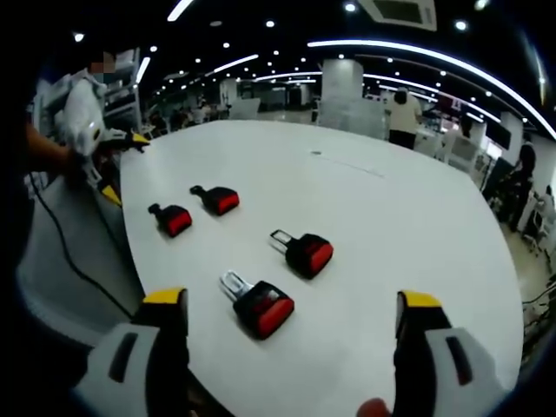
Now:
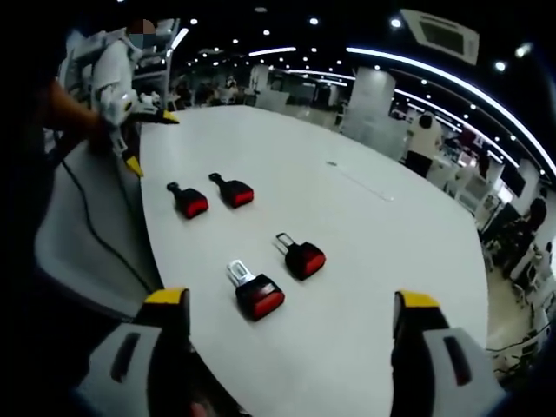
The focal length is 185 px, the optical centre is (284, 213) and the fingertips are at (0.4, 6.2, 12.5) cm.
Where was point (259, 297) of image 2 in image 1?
[262, 309]
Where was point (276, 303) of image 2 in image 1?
[285, 313]
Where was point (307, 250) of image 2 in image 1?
[310, 243]
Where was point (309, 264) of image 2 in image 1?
[315, 258]
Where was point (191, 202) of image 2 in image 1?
[172, 218]
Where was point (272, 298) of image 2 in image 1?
[278, 307]
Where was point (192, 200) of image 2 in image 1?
[173, 216]
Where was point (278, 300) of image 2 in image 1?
[286, 308]
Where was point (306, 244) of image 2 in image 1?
[306, 236]
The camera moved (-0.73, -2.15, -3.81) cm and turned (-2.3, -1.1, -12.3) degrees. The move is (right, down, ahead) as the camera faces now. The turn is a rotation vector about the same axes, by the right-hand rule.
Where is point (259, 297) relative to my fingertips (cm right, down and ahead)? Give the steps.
Match in image 1: (262, 309)
Lens distortion: too large to triangulate
Depth ≈ 19.6 cm
Right of the camera ≈ -2.9 cm
Down from the camera ≈ 9.7 cm
Offset = (right, down, depth) - fingertips = (-2.9, 9.7, 19.6) - (0.4, 6.2, 12.5) = (-3.3, 3.5, 7.1) cm
Between the fingers? no
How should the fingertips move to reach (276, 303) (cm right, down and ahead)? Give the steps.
Match in image 1: (285, 313)
Lens distortion: small
Corrected for the turn = (285, 313) rotated by (2.3, 1.1, 12.3) degrees = (268, 302)
Parallax in x = 268 - 276 = -8 px, too small to triangulate
Depth ≈ 20.4 cm
Right of the camera ≈ -0.9 cm
Down from the camera ≈ 10.9 cm
Offset = (right, down, depth) - fingertips = (-0.9, 10.9, 20.4) - (0.4, 6.2, 12.5) = (-1.3, 4.7, 7.9) cm
Between the fingers? no
